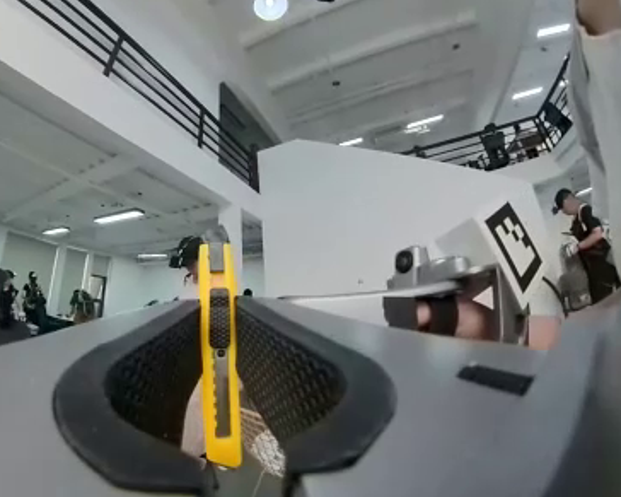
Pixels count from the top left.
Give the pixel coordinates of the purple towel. I don't see the purple towel anywhere in the frame.
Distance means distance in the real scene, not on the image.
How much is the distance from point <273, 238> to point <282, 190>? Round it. That's roughly 0.8 metres.
